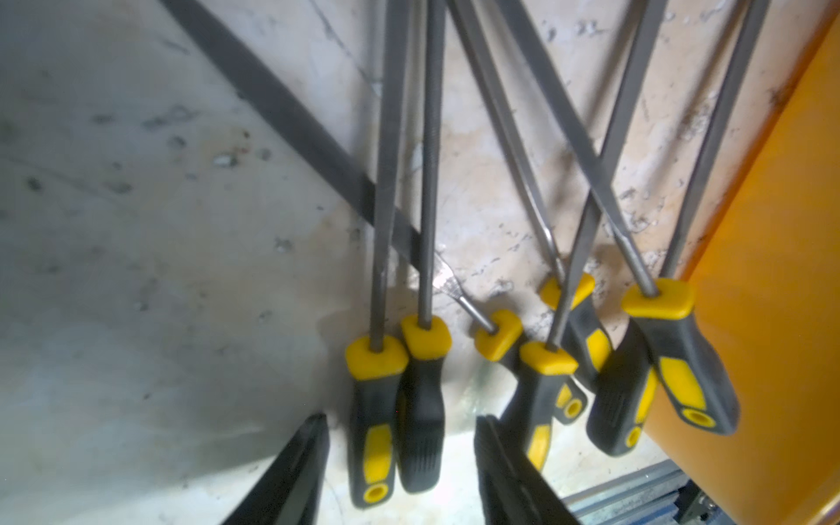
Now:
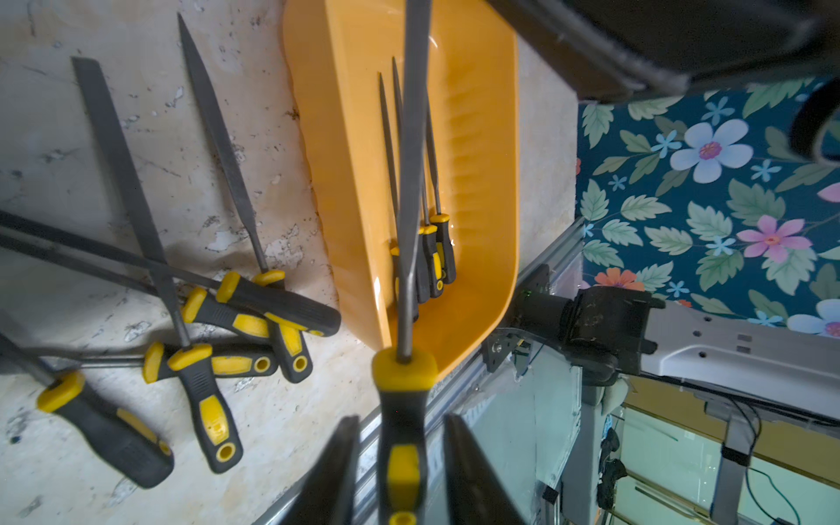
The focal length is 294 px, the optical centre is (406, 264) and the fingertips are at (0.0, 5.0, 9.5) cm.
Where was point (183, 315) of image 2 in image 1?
[571, 302]
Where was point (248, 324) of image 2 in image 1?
[596, 346]
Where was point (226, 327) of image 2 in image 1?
[576, 338]
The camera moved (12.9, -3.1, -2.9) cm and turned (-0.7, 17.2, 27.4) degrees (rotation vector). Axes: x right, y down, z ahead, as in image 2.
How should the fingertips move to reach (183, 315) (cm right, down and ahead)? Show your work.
Same point in image 1: (571, 302)
Lens distortion: small
Corrected for the turn = (571, 302) rotated by (0.7, -17.2, -27.4) degrees = (470, 243)
Parallax in x = 470 - 183 = 287 px
Pixels from centre = 470 - 406 = 64 px
Depth = (focal length * move right - pixels from centre * move ahead) / parallax = (294 * 12.9 - 64 * (-2.9)) / 287 = (3792.6 - (-185.6)) / 287 = 3978.2 / 287 = 13.9 cm
Right of the camera = (x - centre x) * depth / focal length = (183 - 406) * 13.9 / 294 = -10.5 cm
Down from the camera = (y - centre y) * depth / focal length = (315 - 264) * 13.9 / 294 = 2.4 cm
Offset = (right, down, depth) - fingertips = (-10.5, 2.4, 13.9) - (0.0, 5.0, 9.5) = (-10.5, -2.6, 4.4) cm
If I closed now, would that point be between the fingertips? no
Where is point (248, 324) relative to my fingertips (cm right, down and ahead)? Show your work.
Same point in image 1: (596, 346)
Lens distortion: small
Corrected for the turn = (596, 346) rotated by (0.7, -17.2, -27.4) degrees = (503, 267)
Parallax in x = 503 - 248 = 255 px
Pixels from centre = 503 - 406 = 97 px
Depth = (focal length * move right - pixels from centre * move ahead) / parallax = (294 * 12.9 - 97 * (-2.9)) / 255 = (3792.6 - (-281.3)) / 255 = 4073.9 / 255 = 16.0 cm
Right of the camera: about -8.6 cm
Down from the camera: about 3.1 cm
Offset = (right, down, depth) - fingertips = (-8.6, 3.1, 16.0) - (0.0, 5.0, 9.5) = (-8.6, -1.9, 6.5) cm
If I closed now, would that point be between the fingertips? no
